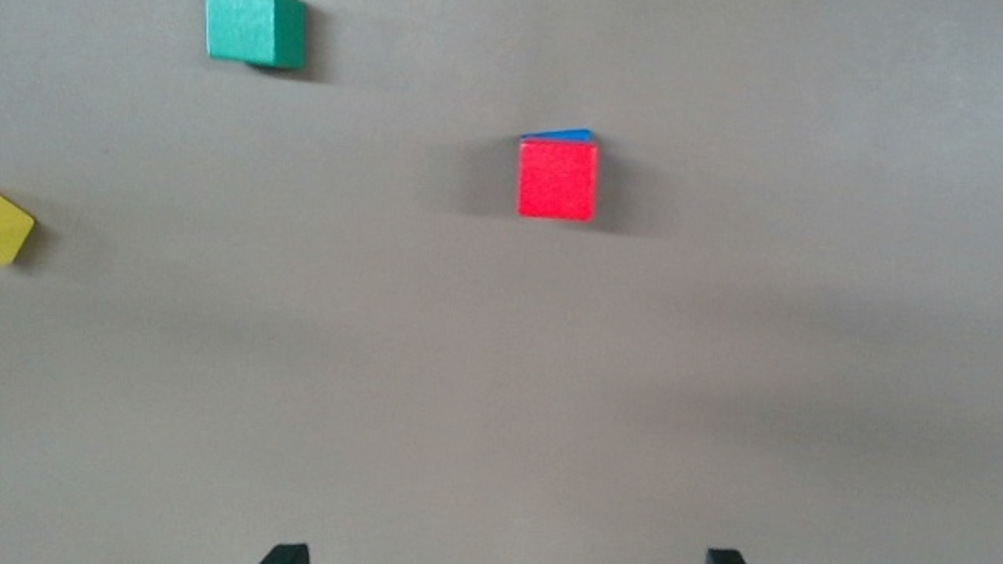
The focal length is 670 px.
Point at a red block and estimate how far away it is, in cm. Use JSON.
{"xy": [557, 179], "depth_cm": 43.8}
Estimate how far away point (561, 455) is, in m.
0.605
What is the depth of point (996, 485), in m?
0.597
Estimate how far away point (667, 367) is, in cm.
57.7
